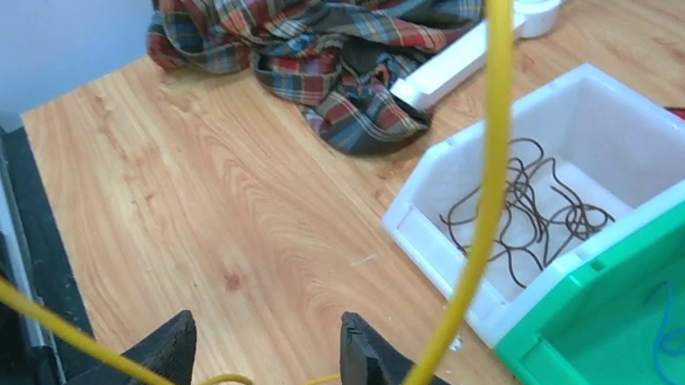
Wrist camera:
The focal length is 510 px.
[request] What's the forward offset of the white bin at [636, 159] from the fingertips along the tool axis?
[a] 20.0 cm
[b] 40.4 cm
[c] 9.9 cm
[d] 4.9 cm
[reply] a
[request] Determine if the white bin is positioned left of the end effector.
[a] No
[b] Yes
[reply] a
